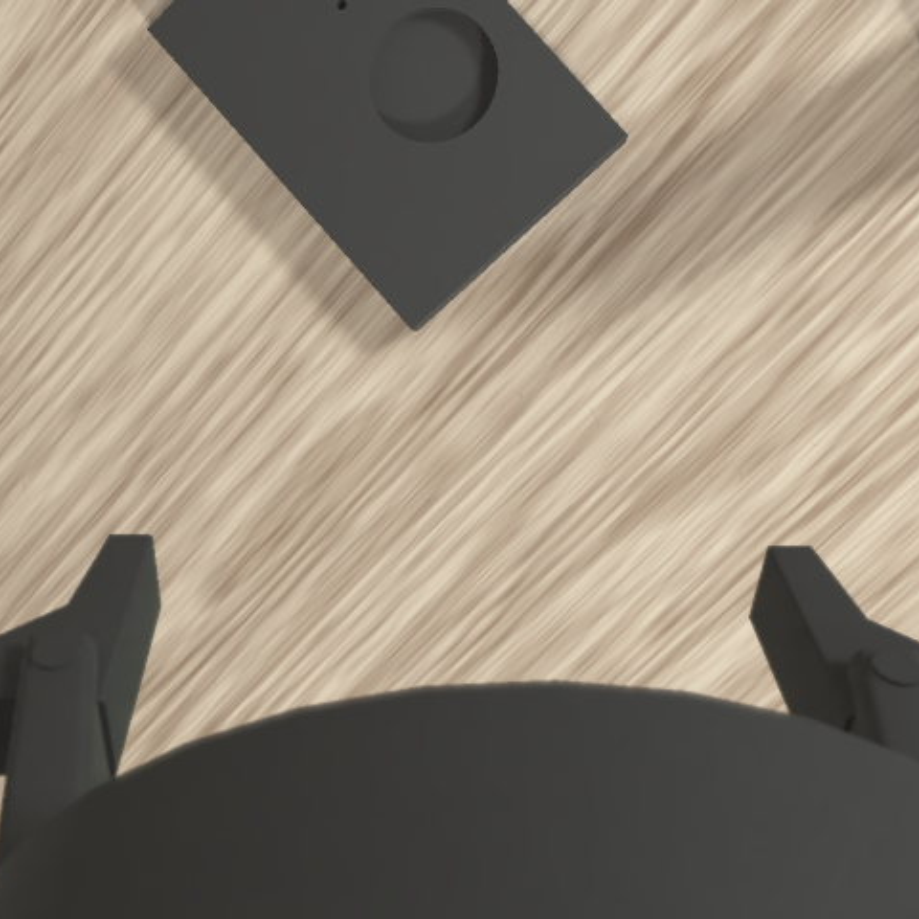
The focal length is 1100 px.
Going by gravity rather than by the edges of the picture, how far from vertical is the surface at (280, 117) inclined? 90 deg
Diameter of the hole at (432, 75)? 55 millimeters
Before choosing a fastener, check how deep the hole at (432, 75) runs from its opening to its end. 6 millimeters
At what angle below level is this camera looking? 81 deg
